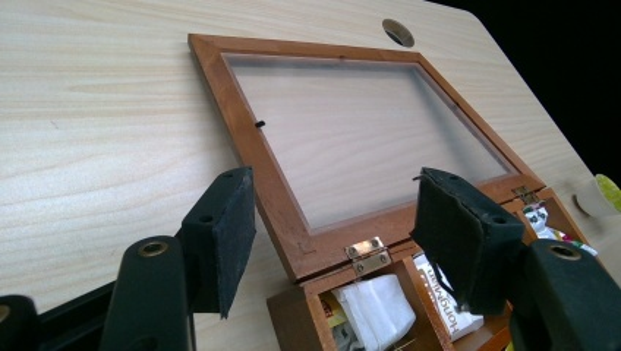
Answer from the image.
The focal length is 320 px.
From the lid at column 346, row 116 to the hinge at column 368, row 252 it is 150 millimeters.
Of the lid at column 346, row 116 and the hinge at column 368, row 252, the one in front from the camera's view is the hinge.
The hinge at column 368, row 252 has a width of 15 millimeters.
